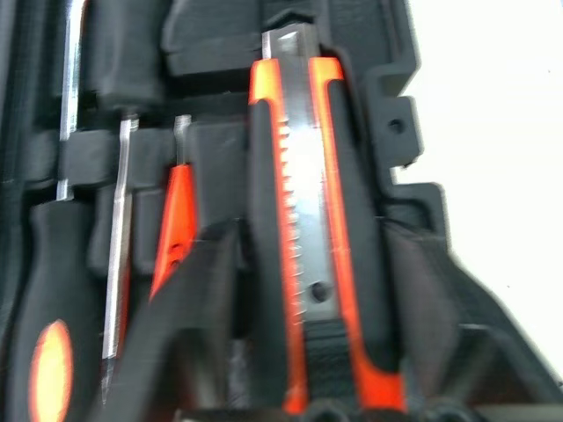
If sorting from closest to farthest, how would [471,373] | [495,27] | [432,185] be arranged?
[471,373]
[432,185]
[495,27]

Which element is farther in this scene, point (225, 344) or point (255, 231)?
point (255, 231)

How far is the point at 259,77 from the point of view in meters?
0.117

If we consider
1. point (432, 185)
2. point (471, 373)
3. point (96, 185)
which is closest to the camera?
point (471, 373)

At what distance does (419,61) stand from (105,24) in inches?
4.63

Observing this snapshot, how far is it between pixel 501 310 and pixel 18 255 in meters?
0.140

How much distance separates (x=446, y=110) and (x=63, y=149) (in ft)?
0.467

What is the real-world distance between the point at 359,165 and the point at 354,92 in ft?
0.080

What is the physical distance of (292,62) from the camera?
4.58 inches

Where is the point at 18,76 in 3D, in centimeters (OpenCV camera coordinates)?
(-9.8, -5.1, 12.7)

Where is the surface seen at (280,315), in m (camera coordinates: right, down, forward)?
(0.000, 0.028, 0.094)

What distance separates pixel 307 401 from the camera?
0.086m

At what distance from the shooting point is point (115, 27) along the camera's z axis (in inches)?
4.97

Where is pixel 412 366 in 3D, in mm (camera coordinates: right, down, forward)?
(31, 37, 83)

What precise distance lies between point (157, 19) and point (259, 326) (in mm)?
115

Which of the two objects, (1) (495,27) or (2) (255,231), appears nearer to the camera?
(2) (255,231)

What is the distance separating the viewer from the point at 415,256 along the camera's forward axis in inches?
3.31

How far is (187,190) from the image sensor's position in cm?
11.3

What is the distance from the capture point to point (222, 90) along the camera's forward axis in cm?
13.2

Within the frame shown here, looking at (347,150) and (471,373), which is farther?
(347,150)

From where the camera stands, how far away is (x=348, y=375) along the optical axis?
88mm

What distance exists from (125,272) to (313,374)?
67 millimetres

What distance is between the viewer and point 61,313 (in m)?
0.106
